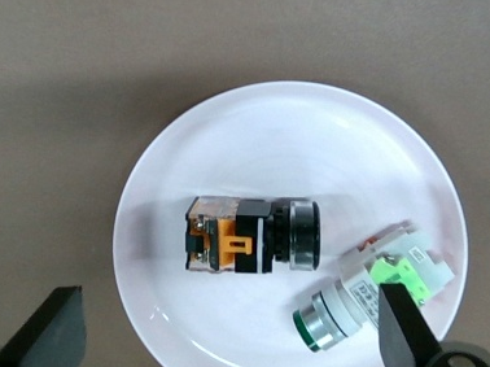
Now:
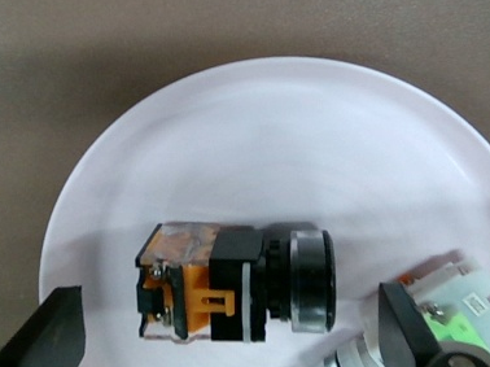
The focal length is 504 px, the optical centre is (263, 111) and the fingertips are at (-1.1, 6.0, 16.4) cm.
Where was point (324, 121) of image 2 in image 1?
[316, 127]
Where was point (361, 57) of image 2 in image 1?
[342, 82]
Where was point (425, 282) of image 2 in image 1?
[383, 239]
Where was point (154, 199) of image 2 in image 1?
[195, 178]
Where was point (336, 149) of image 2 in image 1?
[323, 146]
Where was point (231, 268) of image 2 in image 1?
[250, 221]
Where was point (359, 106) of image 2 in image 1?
[341, 117]
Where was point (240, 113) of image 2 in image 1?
[257, 119]
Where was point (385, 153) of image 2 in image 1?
[358, 150]
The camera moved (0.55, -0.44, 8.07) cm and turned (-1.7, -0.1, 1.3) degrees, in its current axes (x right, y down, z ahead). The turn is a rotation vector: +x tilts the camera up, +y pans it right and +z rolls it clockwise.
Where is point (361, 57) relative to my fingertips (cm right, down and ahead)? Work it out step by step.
Match in image 1: (342, 82)
Lens distortion: small
Without the rotation = (342, 82) rotated by (1.7, 0.1, -1.3) degrees = (342, 65)
Shift in x = 342 - 361 = -19 px
Pixels from centre = 342 - 263 = 79 px
Depth = (focal length * move right - pixels from centre * move ahead) / shift = (504 * 0.55 - 79 * 8.07) / (-19) = (277.2 - 637.53) / (-19) = -360.33 / (-19) = 19.0 cm
Right of the camera = (x - centre x) * depth / focal length = (361 - 263) * 19.0 / 504 = 3.7 cm
Down from the camera = (y - centre y) * depth / focal length = (57 - 111) * 19.0 / 504 = -2.0 cm
From the fingertips = (right, down, depth) - fingertips = (3.7, -2.0, 19.0) - (-1.1, 6.0, 16.4) = (4.8, -8.0, 2.6) cm
Would closing now pinch that exact spot? no
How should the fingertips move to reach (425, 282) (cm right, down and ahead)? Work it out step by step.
Match in image 1: (383, 239)
Lens distortion: small
Without the rotation = (383, 239) rotated by (1.7, 0.1, -1.3) degrees = (386, 221)
Shift in y = 221 - 282 = -61 px
Pixels from centre = 221 - 111 = 110 px
Depth = (focal length * move down - pixels from centre * move ahead) / shift = (504 * (-0.44) - 110 * 8.07) / (-61) = (-221.76 - 887.7) / (-61) = -1109.46 / (-61) = 18.2 cm
Right of the camera = (x - centre x) * depth / focal length = (425 - 263) * 18.2 / 504 = 5.9 cm
Down from the camera = (y - centre y) * depth / focal length = (282 - 111) * 18.2 / 504 = 6.2 cm
From the fingertips = (right, down, depth) - fingertips = (5.9, 6.2, 18.2) - (-1.1, 6.0, 16.4) = (7.0, 0.2, 1.8) cm
Would closing now pinch that exact spot? no
